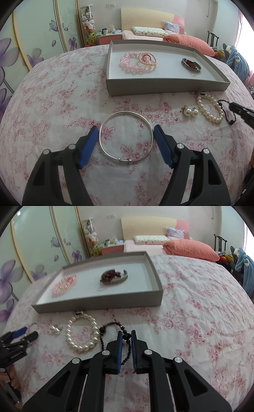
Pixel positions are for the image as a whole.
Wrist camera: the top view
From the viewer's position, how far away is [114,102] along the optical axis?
150 millimetres

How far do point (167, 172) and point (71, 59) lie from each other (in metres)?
0.366

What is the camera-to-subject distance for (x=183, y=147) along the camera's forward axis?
0.225 feet

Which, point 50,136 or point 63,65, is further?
point 63,65

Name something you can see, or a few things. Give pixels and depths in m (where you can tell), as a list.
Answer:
- shallow grey tray (167, 84): 0.142 m
- flowered bedspread (47, 111): 0.138 m
- smaller peach pearl bracelet (147, 59)
- headboard (143, 17)
- grey metal cuff (191, 67): 0.203 m
- silver bangle (126, 137)

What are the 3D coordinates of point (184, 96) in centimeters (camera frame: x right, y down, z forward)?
(10.8, -1.4, 15.8)

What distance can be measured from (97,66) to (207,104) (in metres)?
0.260

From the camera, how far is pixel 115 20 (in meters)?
1.446

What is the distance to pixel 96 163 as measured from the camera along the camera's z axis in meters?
0.095

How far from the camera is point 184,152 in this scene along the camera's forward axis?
0.207 feet

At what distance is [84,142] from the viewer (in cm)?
7.9

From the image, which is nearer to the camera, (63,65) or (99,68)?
(99,68)

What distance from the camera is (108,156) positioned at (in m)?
0.101

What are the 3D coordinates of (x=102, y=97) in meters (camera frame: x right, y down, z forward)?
(-0.040, -0.010, 0.156)

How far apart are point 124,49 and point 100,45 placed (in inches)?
4.61

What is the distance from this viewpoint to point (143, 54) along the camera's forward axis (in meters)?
0.223

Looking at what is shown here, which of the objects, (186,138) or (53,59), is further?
(53,59)

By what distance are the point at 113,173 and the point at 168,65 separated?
0.253m
